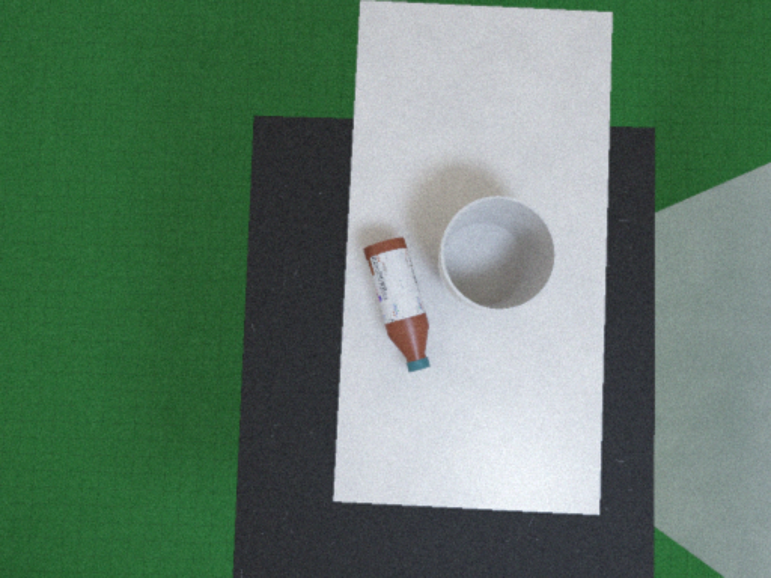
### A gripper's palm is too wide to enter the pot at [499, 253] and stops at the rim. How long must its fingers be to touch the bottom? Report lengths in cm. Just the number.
11

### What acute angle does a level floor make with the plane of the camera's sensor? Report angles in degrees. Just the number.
4

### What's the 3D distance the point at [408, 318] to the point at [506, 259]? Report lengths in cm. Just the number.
17

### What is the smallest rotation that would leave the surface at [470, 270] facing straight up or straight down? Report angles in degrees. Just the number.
0

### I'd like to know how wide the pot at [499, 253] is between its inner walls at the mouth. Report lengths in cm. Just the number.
13

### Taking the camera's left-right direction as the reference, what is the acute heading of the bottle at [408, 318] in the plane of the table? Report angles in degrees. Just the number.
74

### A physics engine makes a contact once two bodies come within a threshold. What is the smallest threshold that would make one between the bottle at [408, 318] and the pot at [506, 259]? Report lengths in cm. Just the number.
3

